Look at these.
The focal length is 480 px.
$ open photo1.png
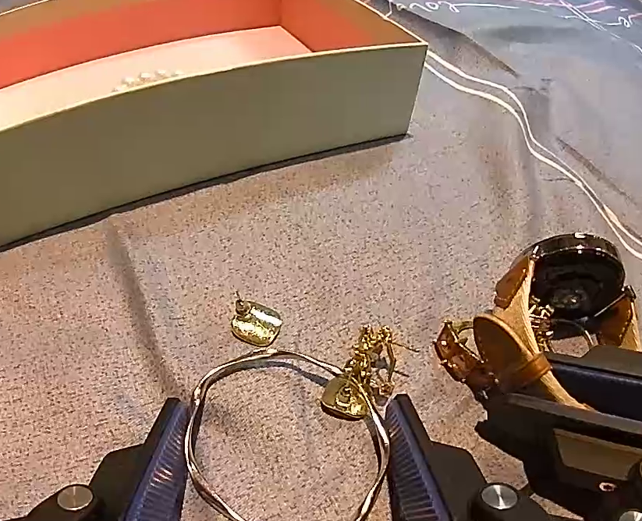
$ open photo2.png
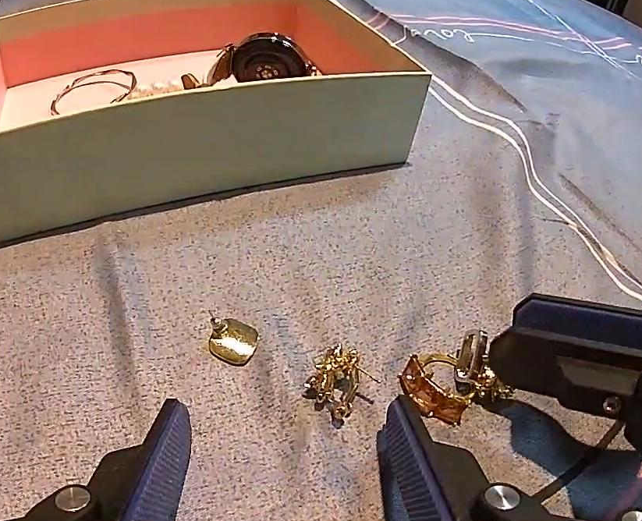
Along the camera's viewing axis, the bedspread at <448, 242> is 7.3 inches out.
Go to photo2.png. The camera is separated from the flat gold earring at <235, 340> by 5.5 inches.
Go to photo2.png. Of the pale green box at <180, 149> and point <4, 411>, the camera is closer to point <4, 411>.
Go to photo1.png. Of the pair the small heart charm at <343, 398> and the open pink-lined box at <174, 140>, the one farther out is the open pink-lined box.
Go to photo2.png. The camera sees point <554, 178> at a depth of 9.2 inches.
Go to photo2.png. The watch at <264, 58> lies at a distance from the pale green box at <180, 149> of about 3.5 inches.
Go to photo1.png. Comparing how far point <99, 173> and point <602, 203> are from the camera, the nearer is point <99, 173>.
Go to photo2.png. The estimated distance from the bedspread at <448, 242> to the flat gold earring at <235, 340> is 3.7 inches.
